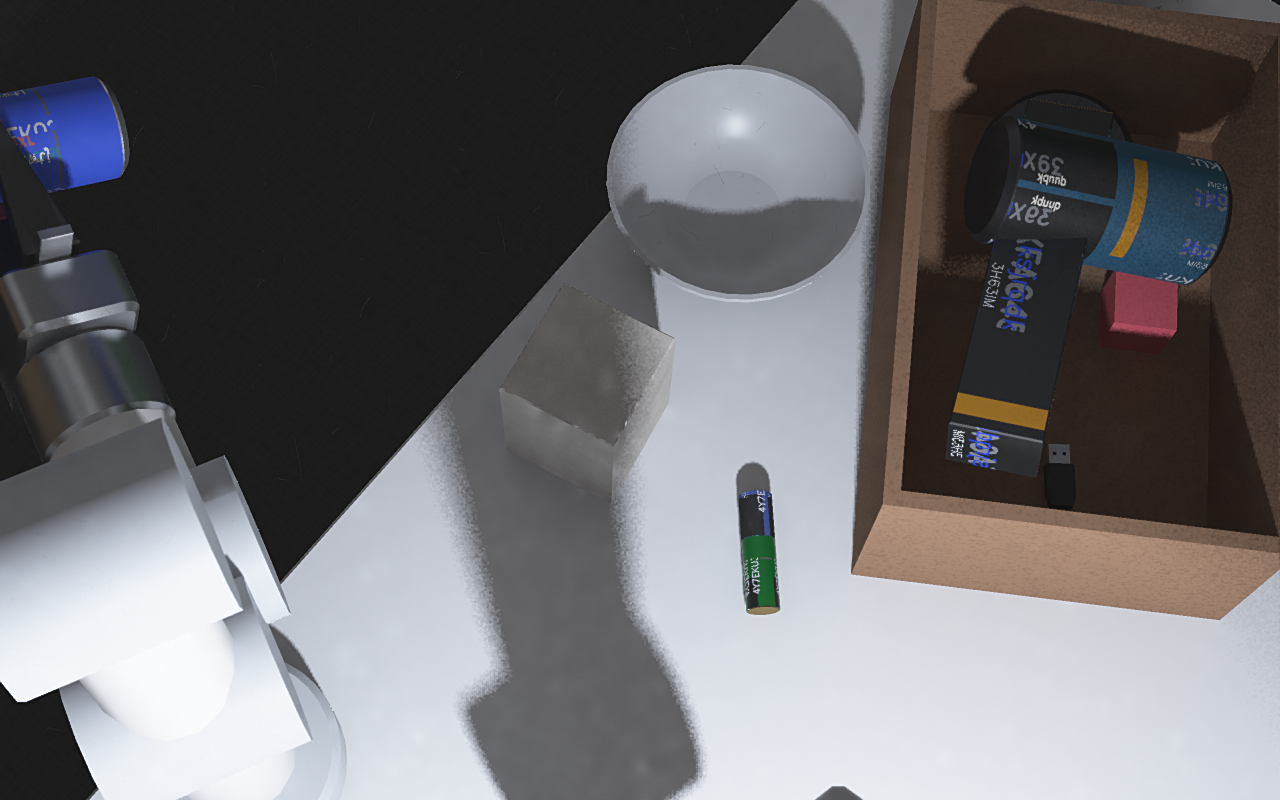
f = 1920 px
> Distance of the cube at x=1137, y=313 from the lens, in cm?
105.9
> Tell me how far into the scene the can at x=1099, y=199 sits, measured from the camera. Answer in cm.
95.8
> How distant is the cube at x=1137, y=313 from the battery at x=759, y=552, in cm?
25.0
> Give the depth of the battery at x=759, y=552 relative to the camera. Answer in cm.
102.3
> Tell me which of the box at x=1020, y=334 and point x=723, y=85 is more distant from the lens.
point x=723, y=85
